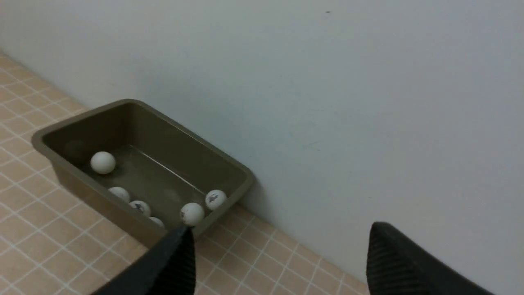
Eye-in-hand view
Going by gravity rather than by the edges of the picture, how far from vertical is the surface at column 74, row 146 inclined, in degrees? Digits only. 13
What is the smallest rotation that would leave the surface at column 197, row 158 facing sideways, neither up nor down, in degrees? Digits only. 10
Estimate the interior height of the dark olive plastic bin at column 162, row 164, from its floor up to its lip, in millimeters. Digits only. 89
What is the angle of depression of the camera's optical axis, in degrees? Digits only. 33
